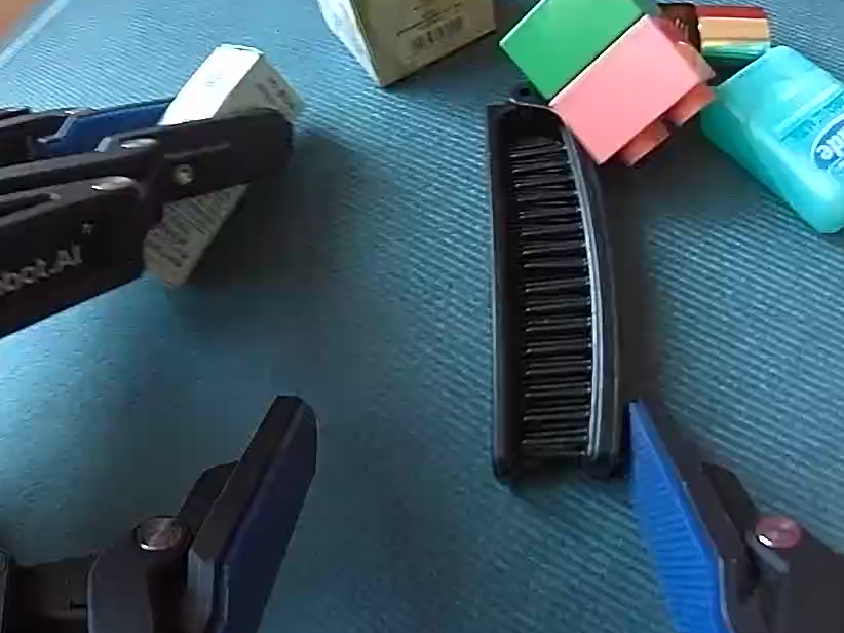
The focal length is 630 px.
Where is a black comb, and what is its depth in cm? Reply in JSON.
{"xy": [553, 264], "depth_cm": 13.5}
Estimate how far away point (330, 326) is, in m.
0.148
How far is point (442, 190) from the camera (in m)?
0.167
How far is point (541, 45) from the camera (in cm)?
14.4
